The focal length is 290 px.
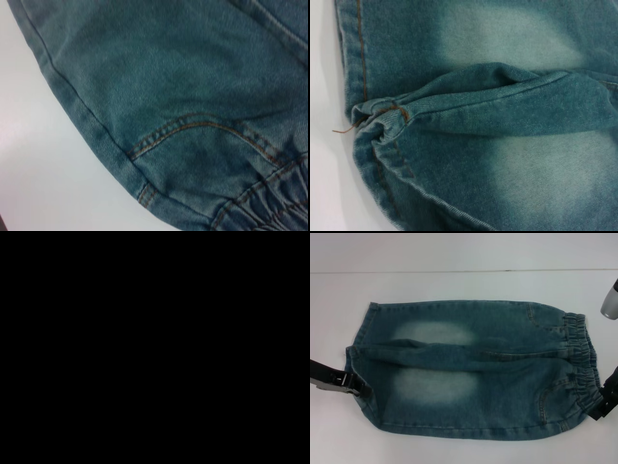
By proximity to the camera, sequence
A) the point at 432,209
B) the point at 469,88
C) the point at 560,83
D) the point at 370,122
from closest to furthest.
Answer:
the point at 370,122
the point at 432,209
the point at 469,88
the point at 560,83

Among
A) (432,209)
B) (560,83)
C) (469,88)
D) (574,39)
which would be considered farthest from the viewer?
(574,39)

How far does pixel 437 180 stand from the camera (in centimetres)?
21.1

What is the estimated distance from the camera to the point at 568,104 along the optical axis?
11.09 inches

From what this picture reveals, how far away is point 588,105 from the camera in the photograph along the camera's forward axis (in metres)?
0.291

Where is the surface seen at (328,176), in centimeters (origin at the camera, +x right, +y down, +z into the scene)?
(-7.9, 3.5, 17.6)

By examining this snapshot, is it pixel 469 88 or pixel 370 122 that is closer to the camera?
pixel 370 122

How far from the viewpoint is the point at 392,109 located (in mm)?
169

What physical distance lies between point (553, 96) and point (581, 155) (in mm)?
76

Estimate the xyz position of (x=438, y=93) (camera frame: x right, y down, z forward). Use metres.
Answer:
(-0.016, -0.017, 0.206)

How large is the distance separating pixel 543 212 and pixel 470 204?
77 mm

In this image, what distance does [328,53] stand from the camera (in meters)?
0.194

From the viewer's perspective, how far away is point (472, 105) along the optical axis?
8.22 inches

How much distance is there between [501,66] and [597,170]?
16.0 centimetres

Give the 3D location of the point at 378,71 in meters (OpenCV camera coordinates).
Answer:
(-0.058, -0.032, 0.207)

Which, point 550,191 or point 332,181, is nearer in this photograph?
point 332,181

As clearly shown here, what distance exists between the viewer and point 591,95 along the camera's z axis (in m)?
0.293

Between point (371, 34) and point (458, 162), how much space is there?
4.43 inches

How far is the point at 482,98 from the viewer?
0.722ft

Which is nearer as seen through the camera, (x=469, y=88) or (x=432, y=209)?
(x=432, y=209)

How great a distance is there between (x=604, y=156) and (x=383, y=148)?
9.72 inches

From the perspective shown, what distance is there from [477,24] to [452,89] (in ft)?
0.284

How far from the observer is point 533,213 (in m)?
0.251
